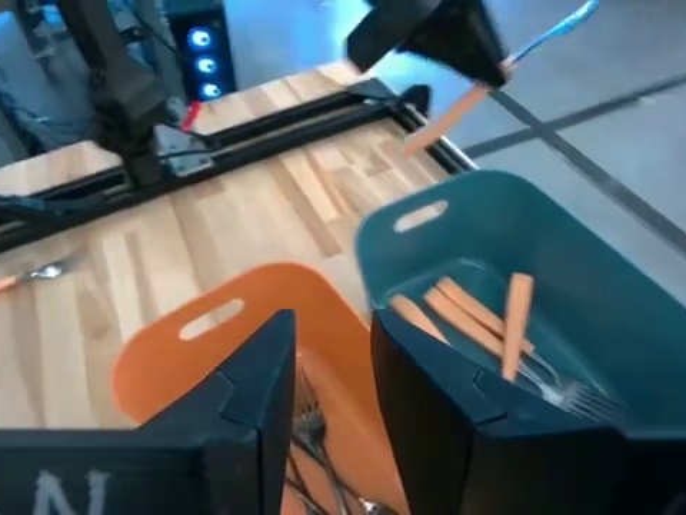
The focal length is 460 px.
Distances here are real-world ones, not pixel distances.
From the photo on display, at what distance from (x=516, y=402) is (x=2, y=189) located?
2.572 feet

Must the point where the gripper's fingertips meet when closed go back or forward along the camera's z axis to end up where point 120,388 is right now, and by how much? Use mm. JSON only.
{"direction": "forward", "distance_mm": 226}

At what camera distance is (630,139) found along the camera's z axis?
2048mm

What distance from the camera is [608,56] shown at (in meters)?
2.524

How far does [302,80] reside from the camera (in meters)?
0.797

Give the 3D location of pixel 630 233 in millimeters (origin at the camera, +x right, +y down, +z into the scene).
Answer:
(986, -82, 1700)

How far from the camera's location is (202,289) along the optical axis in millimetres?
522

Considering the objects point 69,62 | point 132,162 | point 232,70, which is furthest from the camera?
point 69,62

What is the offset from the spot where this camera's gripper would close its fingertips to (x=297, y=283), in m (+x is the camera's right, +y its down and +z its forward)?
(-0.040, 0.005, 0.297)

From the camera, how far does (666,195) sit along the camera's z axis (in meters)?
1.823

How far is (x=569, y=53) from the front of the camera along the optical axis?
256.1 cm

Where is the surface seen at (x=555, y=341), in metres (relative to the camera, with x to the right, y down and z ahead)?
(0.203, 0.081, 0.470)

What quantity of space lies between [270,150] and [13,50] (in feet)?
9.117

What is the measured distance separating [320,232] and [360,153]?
15.7 cm

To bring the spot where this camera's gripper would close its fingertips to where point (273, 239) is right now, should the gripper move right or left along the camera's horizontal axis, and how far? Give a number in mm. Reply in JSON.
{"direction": "left", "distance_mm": 86}

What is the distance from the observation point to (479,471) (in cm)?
6.3

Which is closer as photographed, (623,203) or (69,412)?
(69,412)

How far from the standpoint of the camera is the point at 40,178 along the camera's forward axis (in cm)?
64.9

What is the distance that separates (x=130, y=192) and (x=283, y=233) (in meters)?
0.221

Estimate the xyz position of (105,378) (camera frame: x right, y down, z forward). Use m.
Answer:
(-0.243, 0.123, 0.453)

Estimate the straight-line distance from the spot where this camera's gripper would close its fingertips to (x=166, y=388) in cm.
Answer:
33.5

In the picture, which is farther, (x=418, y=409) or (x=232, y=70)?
(x=232, y=70)

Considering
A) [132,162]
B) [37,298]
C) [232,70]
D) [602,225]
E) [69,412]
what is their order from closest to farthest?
[69,412] < [37,298] < [132,162] < [602,225] < [232,70]

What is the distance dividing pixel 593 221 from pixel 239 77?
71.49 inches

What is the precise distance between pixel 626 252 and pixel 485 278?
1380mm

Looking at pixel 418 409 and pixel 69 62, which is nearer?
pixel 418 409

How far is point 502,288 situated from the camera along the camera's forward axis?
0.509 m
